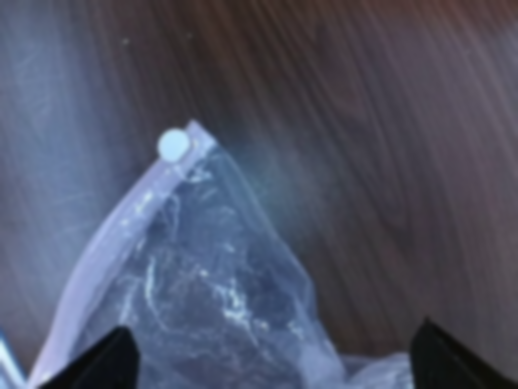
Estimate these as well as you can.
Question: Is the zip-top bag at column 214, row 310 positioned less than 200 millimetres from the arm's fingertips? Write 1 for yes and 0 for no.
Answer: 1

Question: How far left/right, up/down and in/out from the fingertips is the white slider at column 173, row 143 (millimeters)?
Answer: left 46 millimetres, up 33 millimetres, forward 83 millimetres

